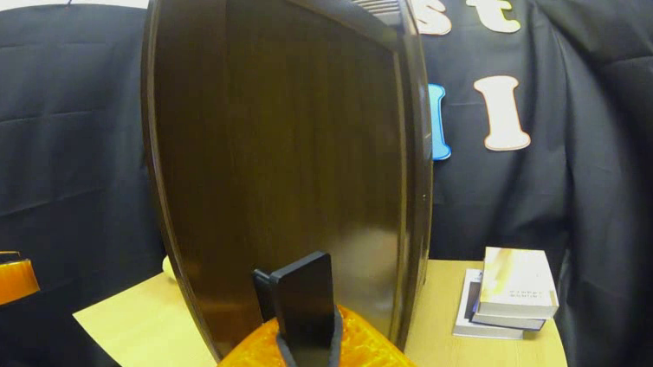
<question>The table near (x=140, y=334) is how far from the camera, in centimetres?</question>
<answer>About 46.2 cm.</answer>
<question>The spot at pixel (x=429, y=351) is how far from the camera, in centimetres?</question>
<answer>About 42.8 cm.</answer>
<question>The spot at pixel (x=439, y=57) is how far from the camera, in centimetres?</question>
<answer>About 87.0 cm.</answer>
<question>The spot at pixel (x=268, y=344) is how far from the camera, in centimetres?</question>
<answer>About 10.0 cm.</answer>
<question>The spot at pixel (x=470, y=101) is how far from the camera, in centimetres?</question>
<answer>About 84.7 cm.</answer>
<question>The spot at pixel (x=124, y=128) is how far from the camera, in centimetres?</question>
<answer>About 100.0 cm.</answer>
